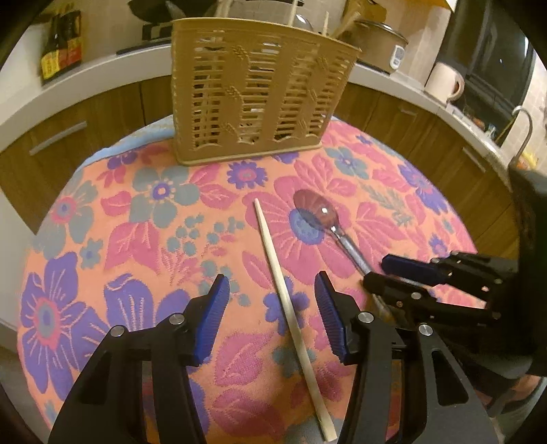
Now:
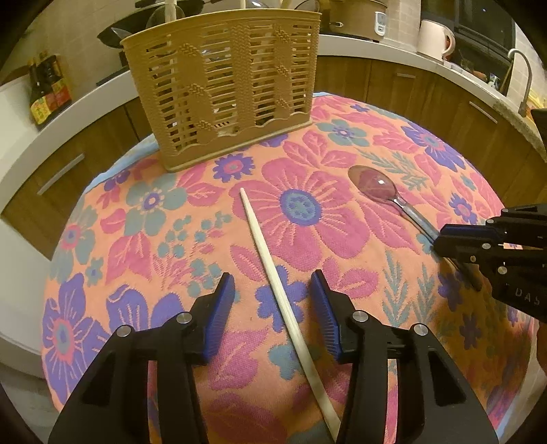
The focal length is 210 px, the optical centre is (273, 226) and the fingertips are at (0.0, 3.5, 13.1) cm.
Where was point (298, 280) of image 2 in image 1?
[301, 291]
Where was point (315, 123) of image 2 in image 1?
[323, 147]
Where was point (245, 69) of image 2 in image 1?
[282, 85]
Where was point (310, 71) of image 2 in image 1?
[334, 100]
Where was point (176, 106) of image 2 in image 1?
[204, 102]
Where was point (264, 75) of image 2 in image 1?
[295, 95]
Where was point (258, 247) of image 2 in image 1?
[269, 257]
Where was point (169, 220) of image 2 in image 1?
[181, 216]
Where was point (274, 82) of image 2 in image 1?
[301, 103]
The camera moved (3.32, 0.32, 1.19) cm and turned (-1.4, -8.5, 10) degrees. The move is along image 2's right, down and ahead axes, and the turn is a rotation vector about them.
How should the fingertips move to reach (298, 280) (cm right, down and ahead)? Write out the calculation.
Same point in image 1: (301, 291)
Lens distortion: small
Corrected for the turn = (301, 291) rotated by (1.4, 8.5, -10) degrees = (344, 279)
Parallax in x = 344 - 298 = 46 px
Pixels from centre = 344 - 273 = 71 px
Depth = (focal length * move right - pixels from centre * move ahead) / parallax = (210 * 3.32 - 71 * 1.19) / 46 = (697.2 - 84.49) / 46 = 612.71 / 46 = 13.3 cm
Right of the camera = (x - centre x) * depth / focal length = (298 - 273) * 13.3 / 210 = 1.6 cm
Down from the camera = (y - centre y) * depth / focal length = (280 - 226) * 13.3 / 210 = 3.4 cm
From the fingertips = (right, down, depth) - fingertips = (1.6, 3.4, 13.3) - (0.0, 3.5, 13.1) = (1.6, -0.1, 0.2) cm
Between the fingers? yes
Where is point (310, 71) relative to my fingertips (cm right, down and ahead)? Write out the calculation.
Same point in image 1: (334, 100)
Lens distortion: large, but it mostly cancels out here
Corrected for the turn = (334, 100) rotated by (1.4, 8.5, -10) degrees = (345, 74)
Parallax in x = 345 - 310 = 35 px
Pixels from centre = 345 - 273 = 72 px
Depth = (focal length * move right - pixels from centre * move ahead) / parallax = (210 * 3.32 - 72 * 1.19) / 35 = (697.2 - 85.68) / 35 = 611.52 / 35 = 17.5 cm
Right of the camera ~ 4.0 cm
Down from the camera ~ -16.4 cm
From the fingertips = (right, down, depth) - fingertips = (4.0, -16.4, 17.5) - (0.0, 3.5, 13.1) = (4.0, -19.9, 4.4) cm
Between the fingers? no
